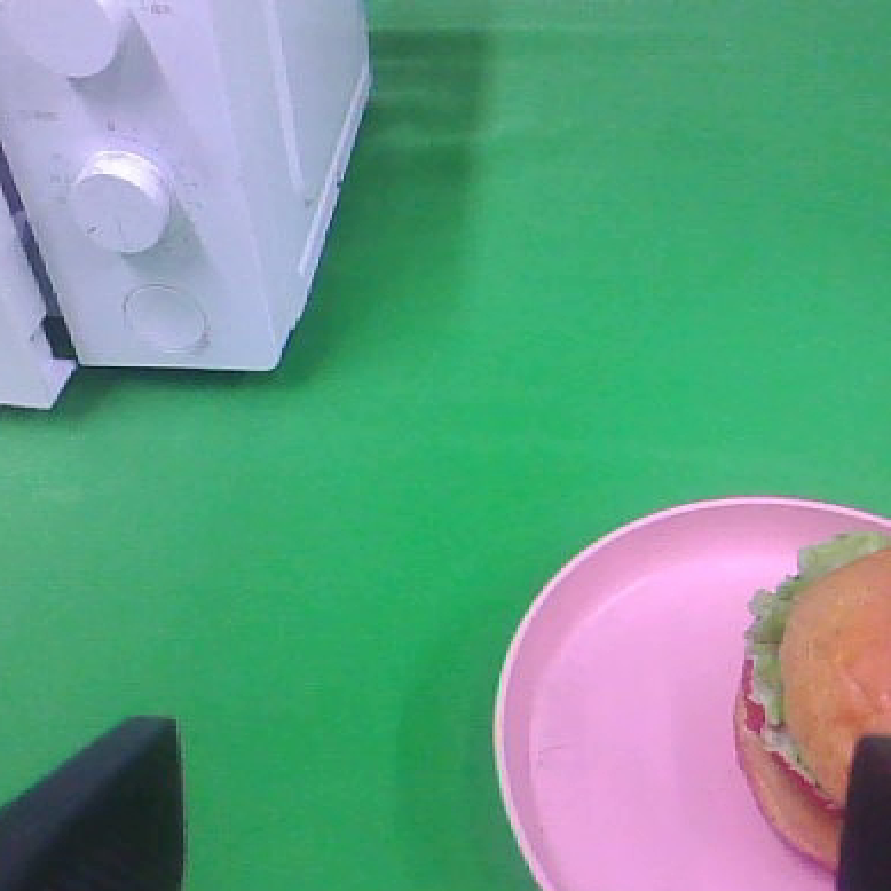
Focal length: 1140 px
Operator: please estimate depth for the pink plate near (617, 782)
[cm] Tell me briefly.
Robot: Close to 38.8cm.
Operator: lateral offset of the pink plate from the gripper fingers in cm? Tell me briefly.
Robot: Best guess: 3.6cm to the right.
